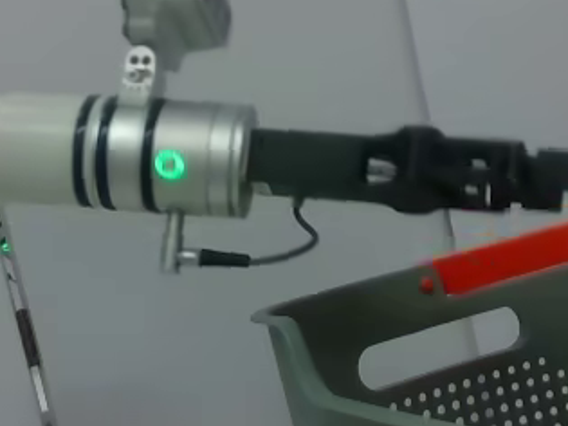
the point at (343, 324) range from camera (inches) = 24.3
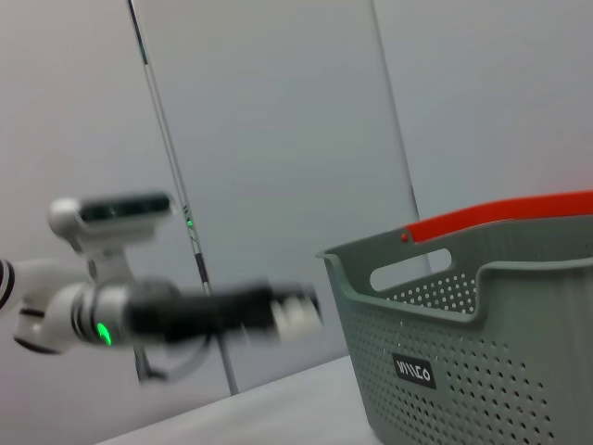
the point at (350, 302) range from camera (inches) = 20.5
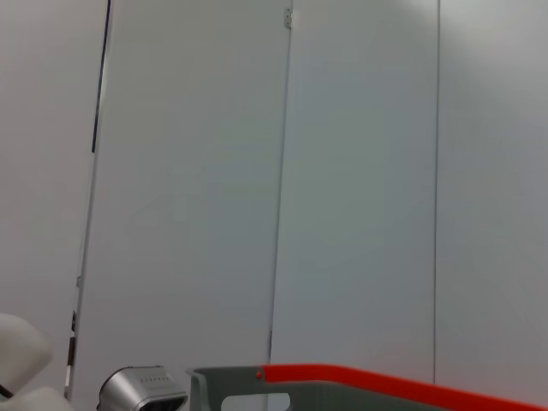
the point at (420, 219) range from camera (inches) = 29.7
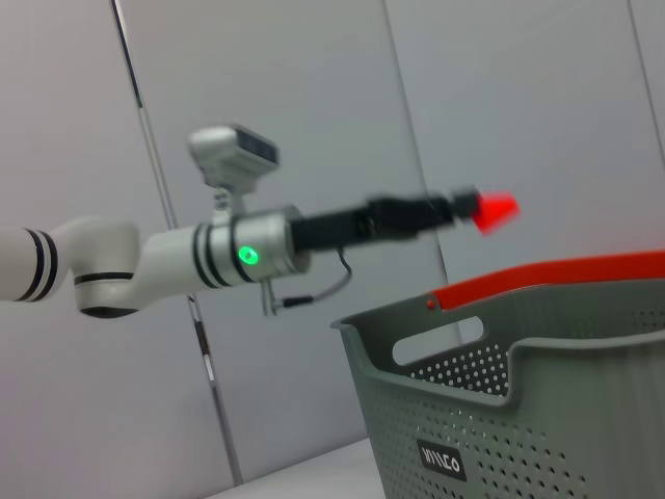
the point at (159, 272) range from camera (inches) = 21.1
